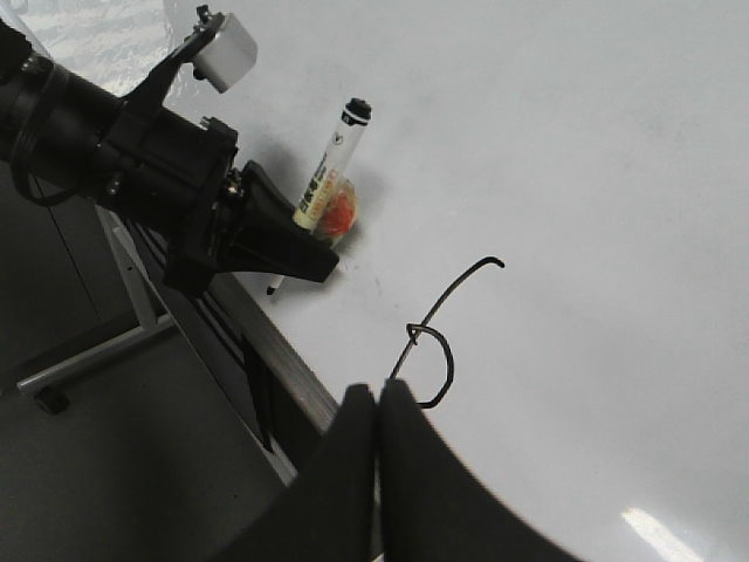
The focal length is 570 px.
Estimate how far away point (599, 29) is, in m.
0.316
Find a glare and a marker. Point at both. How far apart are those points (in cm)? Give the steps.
Glare: at (648, 527), depth ≈ 25.8 cm
Marker: at (357, 111), depth ≈ 30.1 cm
Offset across the image ≈ 23.7 cm
Depth offset = 30.1 - 25.8 = 4.3 cm
Straight-line distance = √(offset across the image² + depth offset²) = √(23.7² + 4.3²) = 24.1 cm
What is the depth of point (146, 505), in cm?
119.0
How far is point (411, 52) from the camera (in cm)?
38.7
